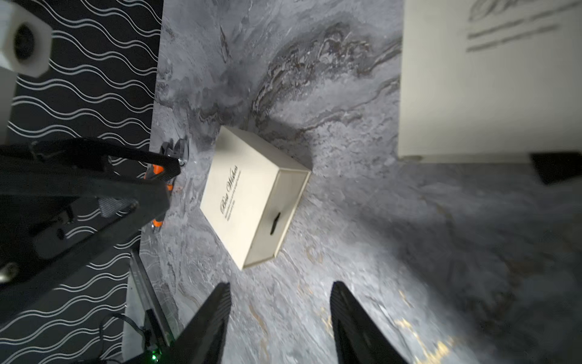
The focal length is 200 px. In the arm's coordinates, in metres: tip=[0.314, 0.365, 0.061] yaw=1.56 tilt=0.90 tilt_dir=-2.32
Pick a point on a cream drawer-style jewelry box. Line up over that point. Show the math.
Cream drawer-style jewelry box: pixel (257, 180)
Where the gripper would land: (337, 267)
Offset right in the picture ≈ -0.038 m
Offset up in the picture ≈ 0.053 m
Picture right, in the arm's axes = (cos(yaw), sin(yaw)) = (cos(1.56), sin(1.56)) = (0.011, 1.000)
Picture up, in the arm's axes = (-sin(yaw), cos(yaw)) = (-1.000, 0.011)
Move = offset right * picture right + offset up * picture up = -0.038 * (0.011, 1.000) + 0.053 * (-1.000, 0.011) = (-0.053, -0.037) m
New position = tip + move = (0.314, 0.365) + (-0.053, -0.037) = (0.261, 0.328) m
Distance to move = sqrt((-0.053)^2 + (-0.037)^2) = 0.065 m
Lined up before moving (within 0.02 m)? 0.065 >= 0.02, so no
